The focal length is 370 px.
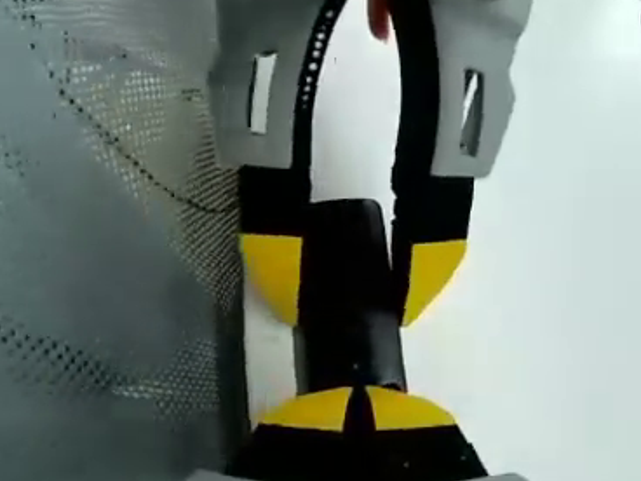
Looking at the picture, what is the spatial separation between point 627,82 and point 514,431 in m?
0.383

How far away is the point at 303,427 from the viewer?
8.2 cm

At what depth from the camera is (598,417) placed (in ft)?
0.428

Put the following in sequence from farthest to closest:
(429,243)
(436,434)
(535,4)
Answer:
(535,4), (429,243), (436,434)

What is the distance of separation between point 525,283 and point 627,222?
110 mm

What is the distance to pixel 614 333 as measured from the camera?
0.150 m

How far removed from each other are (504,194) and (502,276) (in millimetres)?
51

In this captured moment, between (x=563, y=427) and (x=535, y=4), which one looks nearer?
(x=563, y=427)

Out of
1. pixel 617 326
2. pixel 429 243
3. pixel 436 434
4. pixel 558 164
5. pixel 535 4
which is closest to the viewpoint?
pixel 436 434

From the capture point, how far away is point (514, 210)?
0.596ft

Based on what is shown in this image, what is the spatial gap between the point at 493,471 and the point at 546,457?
0.029 metres

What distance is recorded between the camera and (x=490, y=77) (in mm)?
90

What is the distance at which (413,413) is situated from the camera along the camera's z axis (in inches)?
3.39

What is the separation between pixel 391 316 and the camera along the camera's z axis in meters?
0.135

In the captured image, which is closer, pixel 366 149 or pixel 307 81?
pixel 307 81

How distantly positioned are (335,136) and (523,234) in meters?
0.117

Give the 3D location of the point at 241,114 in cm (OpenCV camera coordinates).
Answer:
(-2.2, -3.4, 9.5)

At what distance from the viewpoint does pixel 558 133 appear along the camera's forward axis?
213mm

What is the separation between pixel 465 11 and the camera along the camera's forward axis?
8.0cm

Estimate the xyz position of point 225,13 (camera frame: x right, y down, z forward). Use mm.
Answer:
(-26, -59, 80)

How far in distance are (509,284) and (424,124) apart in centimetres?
10.4

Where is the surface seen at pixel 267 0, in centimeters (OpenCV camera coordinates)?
(-1.5, -6.1, 7.9)

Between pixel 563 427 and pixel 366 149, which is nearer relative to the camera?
pixel 563 427
